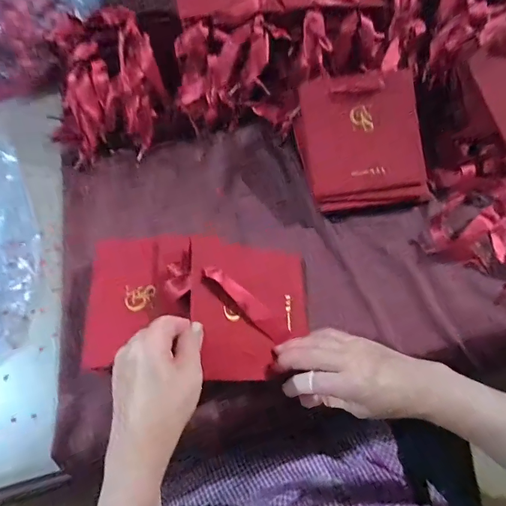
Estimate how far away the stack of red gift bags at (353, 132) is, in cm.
45.4
